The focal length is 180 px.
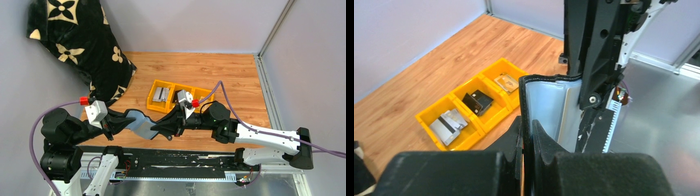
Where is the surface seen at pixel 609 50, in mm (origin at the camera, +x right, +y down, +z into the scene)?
(89, -56, 195)

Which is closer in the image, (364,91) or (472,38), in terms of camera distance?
(364,91)

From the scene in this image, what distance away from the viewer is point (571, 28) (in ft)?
0.62

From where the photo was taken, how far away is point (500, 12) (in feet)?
3.45

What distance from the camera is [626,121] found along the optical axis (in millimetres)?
608

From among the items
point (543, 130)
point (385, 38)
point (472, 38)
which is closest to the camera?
point (543, 130)

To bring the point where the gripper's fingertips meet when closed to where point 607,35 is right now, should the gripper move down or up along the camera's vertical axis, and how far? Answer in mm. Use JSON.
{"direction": "up", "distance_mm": 84}

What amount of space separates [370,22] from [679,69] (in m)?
1.20

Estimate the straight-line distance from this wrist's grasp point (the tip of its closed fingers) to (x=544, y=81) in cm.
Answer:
3.7

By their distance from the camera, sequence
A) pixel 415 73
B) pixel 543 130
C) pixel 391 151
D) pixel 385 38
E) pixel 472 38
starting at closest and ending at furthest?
pixel 543 130
pixel 391 151
pixel 385 38
pixel 415 73
pixel 472 38

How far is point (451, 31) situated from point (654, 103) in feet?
3.18

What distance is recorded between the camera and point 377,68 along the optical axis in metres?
0.66

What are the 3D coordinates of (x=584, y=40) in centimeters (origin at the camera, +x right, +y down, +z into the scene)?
(5.8, -6.3, 18.7)

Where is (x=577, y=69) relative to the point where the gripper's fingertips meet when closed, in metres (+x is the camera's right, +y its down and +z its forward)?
(0.051, -0.050, 0.036)

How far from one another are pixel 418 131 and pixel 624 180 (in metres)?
0.68

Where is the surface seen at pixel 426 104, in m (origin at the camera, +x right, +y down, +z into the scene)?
(-0.383, 0.017, 0.642)

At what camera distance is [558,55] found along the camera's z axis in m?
0.81

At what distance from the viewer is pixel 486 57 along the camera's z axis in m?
0.79

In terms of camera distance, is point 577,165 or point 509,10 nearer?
point 577,165

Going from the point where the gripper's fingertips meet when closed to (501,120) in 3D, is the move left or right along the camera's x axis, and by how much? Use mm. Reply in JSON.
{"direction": "left", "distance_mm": 97}

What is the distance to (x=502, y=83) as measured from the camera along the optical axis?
2.263ft

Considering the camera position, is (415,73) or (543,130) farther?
(415,73)

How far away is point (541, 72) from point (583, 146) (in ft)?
1.12

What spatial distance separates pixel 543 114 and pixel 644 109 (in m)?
0.63

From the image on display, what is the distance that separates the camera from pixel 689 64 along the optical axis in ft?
2.50

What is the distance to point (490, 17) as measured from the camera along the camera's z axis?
989 mm

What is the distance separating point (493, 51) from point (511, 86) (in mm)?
241
